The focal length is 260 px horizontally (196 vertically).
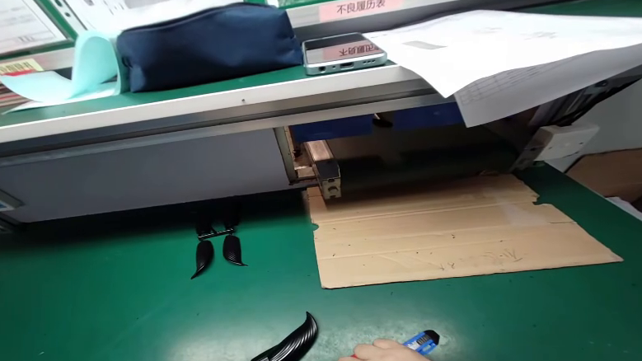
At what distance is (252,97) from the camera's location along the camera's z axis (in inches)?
10.62

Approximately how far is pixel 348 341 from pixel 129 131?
0.48 meters

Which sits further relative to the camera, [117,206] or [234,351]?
[117,206]

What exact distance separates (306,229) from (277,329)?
25.8 cm

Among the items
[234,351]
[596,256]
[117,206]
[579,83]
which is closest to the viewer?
[579,83]

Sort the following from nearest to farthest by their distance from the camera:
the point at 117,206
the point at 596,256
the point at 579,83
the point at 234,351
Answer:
the point at 579,83, the point at 234,351, the point at 596,256, the point at 117,206

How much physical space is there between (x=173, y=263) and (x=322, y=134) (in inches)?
19.72

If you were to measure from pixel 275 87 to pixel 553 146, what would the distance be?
62.1 cm

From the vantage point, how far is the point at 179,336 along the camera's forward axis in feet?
1.25

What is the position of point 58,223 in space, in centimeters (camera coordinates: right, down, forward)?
(-76.0, 16.2, 68.2)

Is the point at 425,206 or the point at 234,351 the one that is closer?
the point at 234,351

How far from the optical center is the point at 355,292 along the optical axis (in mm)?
424

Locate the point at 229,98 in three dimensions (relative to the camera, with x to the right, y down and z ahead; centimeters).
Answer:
(-9.1, -10.6, 26.8)

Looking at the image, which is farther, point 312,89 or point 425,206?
point 425,206

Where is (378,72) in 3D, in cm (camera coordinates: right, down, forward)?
(5.2, -13.1, 26.7)

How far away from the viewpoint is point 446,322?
1.233ft

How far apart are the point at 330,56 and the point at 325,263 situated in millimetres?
455

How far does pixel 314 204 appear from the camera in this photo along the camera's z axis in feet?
2.10

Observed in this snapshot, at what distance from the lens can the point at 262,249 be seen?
0.53m

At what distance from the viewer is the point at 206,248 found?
54.1 centimetres

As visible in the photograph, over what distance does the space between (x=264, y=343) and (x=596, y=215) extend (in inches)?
27.43

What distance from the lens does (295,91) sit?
27.0cm

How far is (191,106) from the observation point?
0.27m
